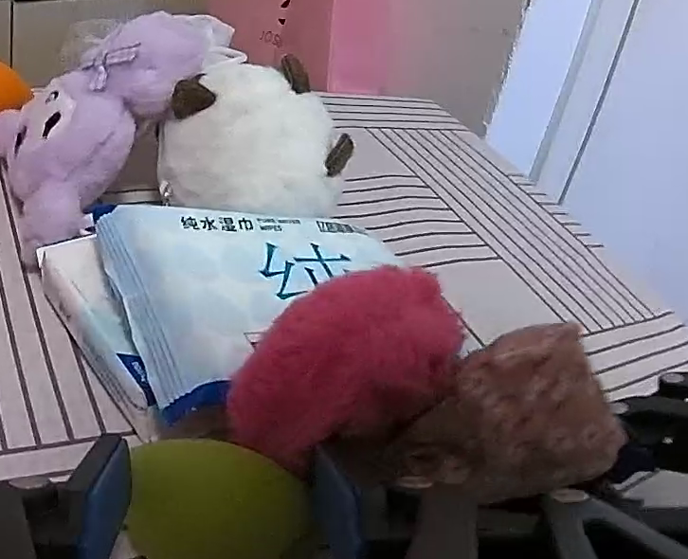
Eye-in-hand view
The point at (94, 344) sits 20.7cm from the camera.
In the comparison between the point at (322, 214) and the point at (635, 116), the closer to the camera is the point at (322, 214).
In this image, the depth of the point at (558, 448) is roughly 15.0cm.
